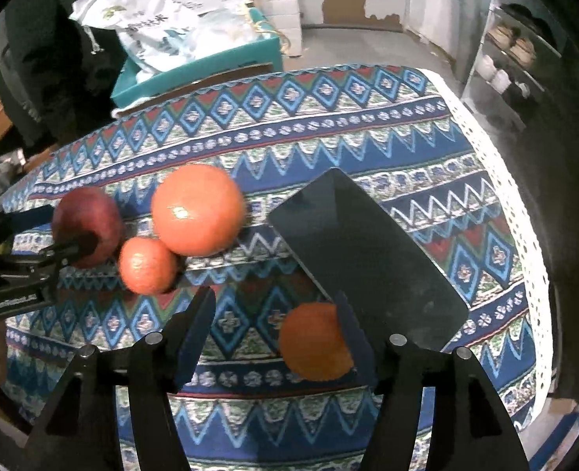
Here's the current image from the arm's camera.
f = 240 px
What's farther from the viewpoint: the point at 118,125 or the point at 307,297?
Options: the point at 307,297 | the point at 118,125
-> the point at 118,125
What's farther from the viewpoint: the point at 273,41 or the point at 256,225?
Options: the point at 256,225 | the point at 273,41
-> the point at 273,41
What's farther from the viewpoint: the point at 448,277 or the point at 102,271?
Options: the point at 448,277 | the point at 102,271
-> the point at 102,271
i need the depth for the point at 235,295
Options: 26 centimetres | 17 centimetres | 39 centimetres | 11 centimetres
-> 17 centimetres
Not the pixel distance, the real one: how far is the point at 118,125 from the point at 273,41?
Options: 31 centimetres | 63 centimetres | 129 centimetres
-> 31 centimetres
